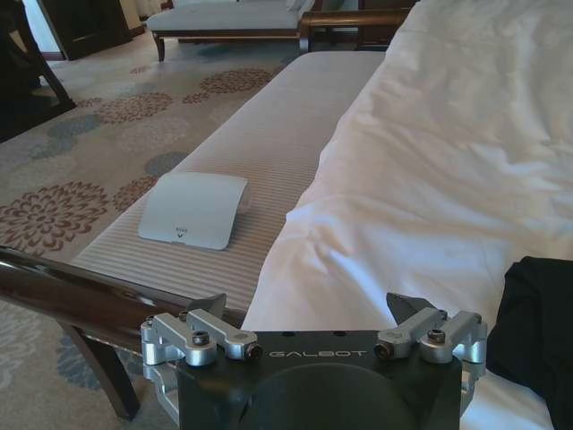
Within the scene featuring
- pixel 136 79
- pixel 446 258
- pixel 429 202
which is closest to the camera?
pixel 446 258

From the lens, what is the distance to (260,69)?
2.859 m

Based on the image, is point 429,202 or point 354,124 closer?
point 429,202

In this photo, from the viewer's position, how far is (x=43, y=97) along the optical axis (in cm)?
256.2

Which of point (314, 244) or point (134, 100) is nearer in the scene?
point (314, 244)

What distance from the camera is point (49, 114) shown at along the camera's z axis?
239.6cm

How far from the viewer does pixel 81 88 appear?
2.884 metres

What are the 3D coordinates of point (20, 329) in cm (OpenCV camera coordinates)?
(-83.2, 33.8, 108.5)

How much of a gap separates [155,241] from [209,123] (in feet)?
5.330

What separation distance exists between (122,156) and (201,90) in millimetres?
967

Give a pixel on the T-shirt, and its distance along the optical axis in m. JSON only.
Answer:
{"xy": [537, 331], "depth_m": 0.269}

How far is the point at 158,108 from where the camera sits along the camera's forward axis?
238.1 centimetres

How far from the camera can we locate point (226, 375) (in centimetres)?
11.5

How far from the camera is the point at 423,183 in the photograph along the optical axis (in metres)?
0.402

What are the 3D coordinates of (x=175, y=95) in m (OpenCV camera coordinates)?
(-0.820, -0.904, 2.556)

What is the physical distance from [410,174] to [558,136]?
0.829 ft

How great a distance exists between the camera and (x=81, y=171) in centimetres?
179.9

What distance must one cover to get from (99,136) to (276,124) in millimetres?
1564
